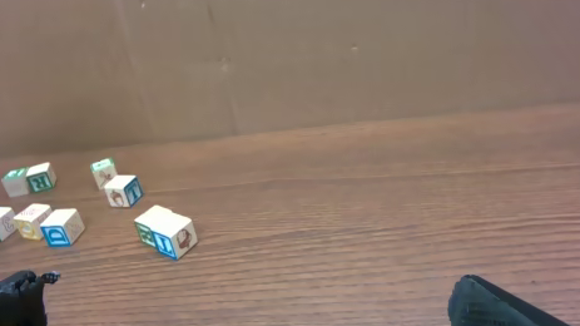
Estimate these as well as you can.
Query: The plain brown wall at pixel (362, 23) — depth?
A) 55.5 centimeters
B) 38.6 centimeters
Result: A) 55.5 centimeters
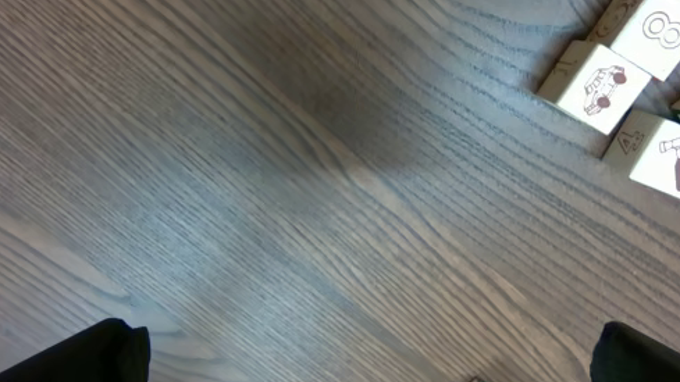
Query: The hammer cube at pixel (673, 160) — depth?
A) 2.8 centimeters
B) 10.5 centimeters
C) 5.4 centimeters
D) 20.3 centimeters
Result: D) 20.3 centimeters
